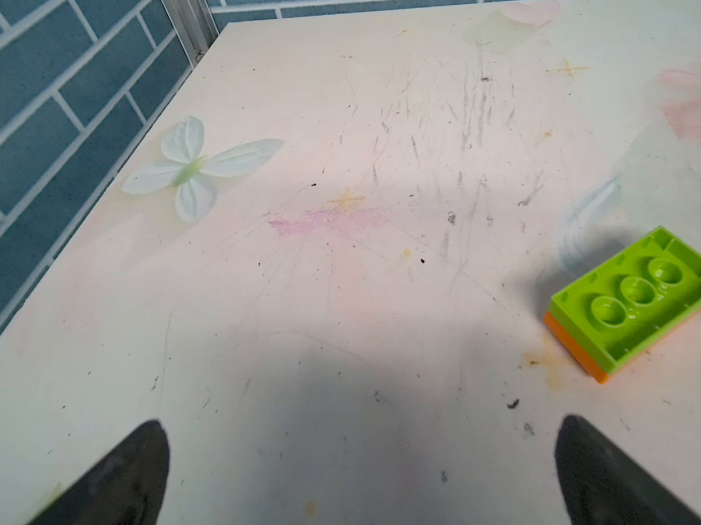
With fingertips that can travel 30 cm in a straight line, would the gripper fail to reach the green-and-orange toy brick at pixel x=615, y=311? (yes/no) no
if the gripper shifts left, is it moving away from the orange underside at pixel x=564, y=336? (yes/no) yes
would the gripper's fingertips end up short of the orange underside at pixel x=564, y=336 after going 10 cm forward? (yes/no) no
